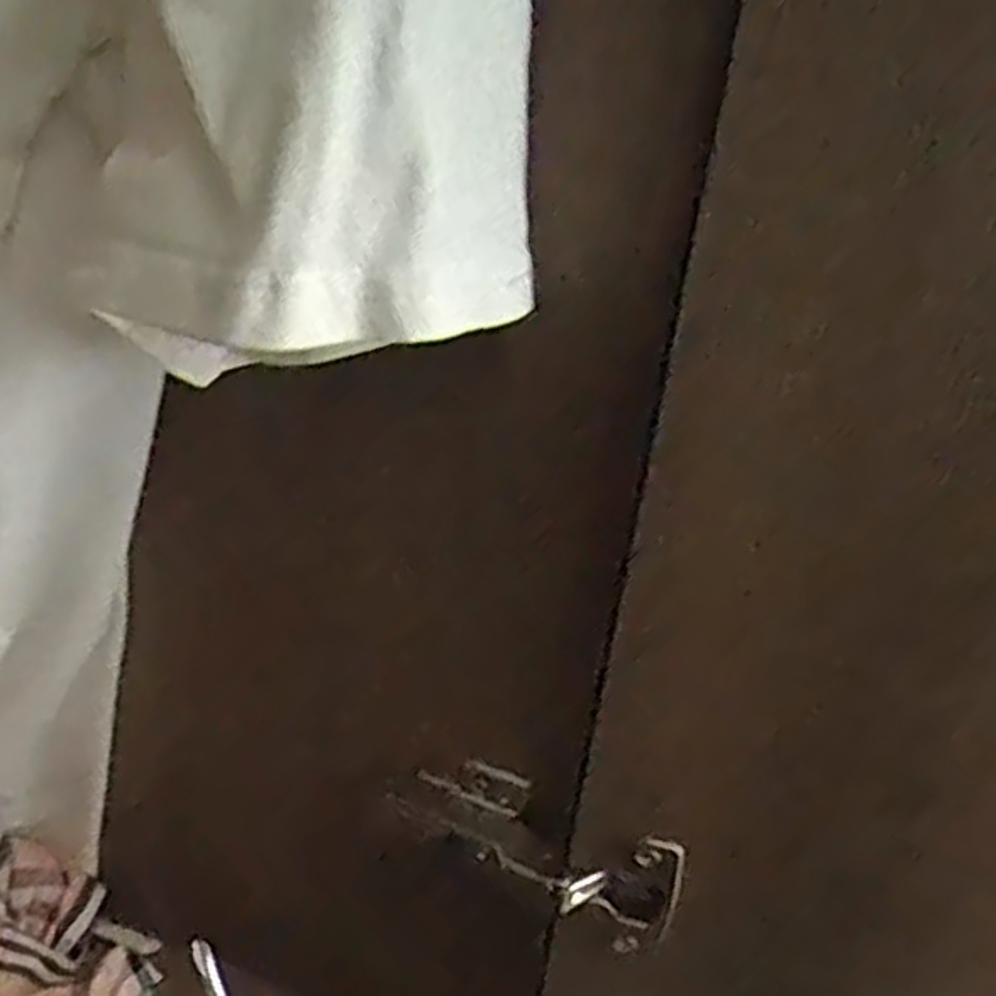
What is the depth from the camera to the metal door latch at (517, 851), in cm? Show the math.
Edge pixels: (417, 771), (669, 927)
Real size parallel to the image plane ≈ 11.4 cm
Apparent size = √((669 − 417)² + (927 − 771)²) = 296 px
Focal length ≈ 1040 px
Depth = focal length × real size / apparent size = 1040 × 11.4 / 296 = 40.1 cm
